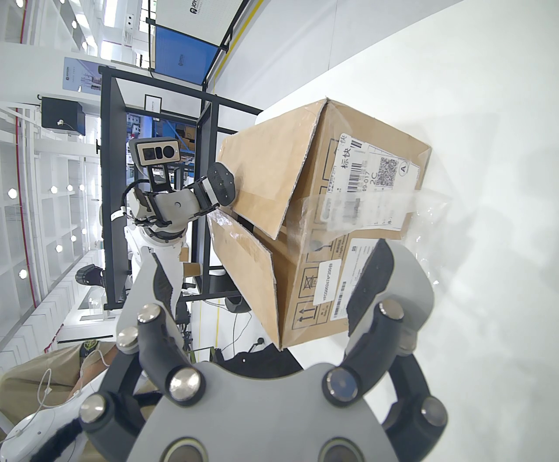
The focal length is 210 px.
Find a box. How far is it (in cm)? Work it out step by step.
Location: (298, 288)
Edges: (253, 311), (351, 108)
Span in pixels = √((351 - 253)² + (311 - 108)²) = 225 px
Real span ≈ 23.9 cm
Depth = focal length · real span / span in pixels = 210 · 23.9 / 225 = 22.3 cm
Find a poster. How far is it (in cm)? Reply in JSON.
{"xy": [82, 76], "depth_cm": 246.0}
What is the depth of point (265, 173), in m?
0.227
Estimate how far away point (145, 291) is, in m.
0.090
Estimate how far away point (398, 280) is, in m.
0.082
